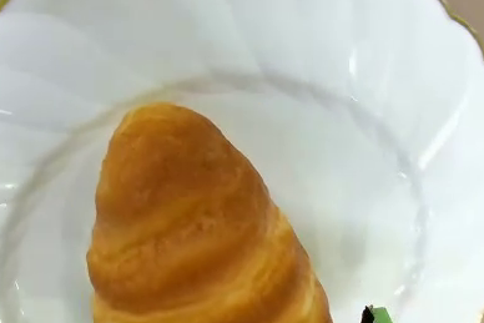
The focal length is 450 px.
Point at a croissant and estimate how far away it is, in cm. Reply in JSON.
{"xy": [206, 288], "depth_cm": 10.3}
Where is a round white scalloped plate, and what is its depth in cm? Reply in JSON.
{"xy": [356, 87], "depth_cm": 11.2}
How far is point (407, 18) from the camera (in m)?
0.10
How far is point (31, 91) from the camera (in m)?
0.10
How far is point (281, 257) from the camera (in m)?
0.11
